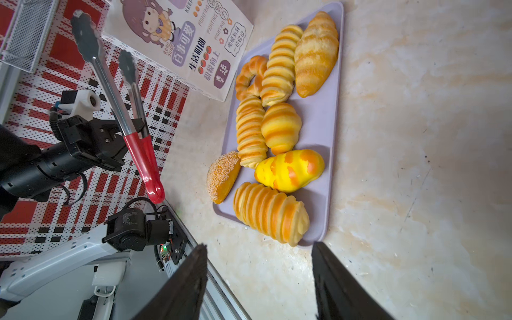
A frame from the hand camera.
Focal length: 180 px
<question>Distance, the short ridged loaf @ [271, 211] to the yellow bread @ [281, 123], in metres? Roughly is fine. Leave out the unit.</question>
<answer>0.13</answer>
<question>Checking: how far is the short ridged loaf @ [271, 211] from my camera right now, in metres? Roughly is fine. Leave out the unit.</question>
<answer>0.24</answer>
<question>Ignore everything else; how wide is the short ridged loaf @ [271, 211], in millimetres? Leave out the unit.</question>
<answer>63</answer>
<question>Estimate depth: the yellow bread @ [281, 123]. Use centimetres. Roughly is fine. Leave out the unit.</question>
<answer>28</answer>
